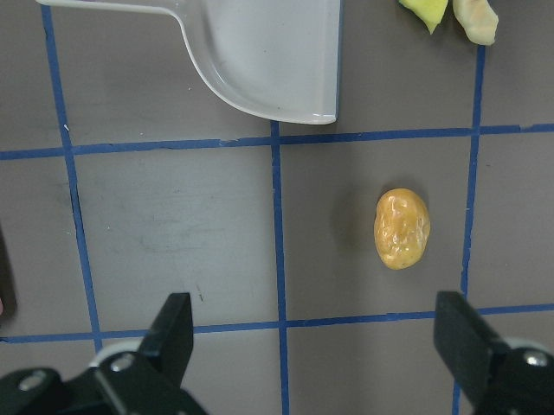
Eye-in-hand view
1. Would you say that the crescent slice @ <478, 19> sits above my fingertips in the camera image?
yes
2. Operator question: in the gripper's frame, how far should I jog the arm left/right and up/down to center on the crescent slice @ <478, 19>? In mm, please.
right: 190 millimetres, up: 178 millimetres
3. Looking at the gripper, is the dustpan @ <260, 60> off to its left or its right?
left
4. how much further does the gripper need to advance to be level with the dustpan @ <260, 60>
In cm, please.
32.6 centimetres
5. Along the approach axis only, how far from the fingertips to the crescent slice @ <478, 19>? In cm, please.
32.2 centimetres
